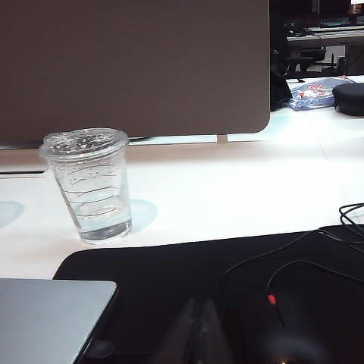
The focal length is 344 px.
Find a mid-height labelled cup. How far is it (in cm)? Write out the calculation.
Location: (89, 186)
Endpoints: (83, 129), (88, 242)
Size in the image = sqrt((88 - 83)^2 + (242 - 129)^2) = 113 px
Real size ≈ 13.6 cm
Depth = focal length * real size / size in the image = 344 * 13.6 / 113 = 41.4 cm
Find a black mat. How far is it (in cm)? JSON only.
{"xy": [336, 304], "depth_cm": 31.0}
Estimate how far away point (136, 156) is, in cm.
68.6
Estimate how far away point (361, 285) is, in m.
0.329
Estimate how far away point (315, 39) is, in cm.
276.2
